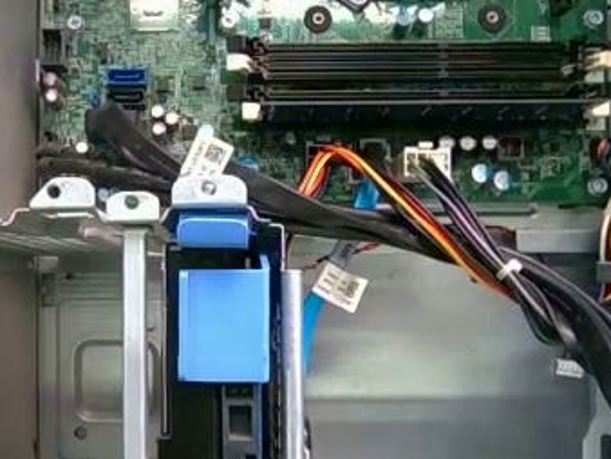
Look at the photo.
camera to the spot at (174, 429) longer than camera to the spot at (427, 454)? no
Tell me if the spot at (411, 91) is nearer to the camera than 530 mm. yes
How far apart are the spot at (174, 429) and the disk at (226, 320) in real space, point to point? roughly 29 mm
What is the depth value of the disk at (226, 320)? roughly 163 mm
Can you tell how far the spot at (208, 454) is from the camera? roughly 164 mm
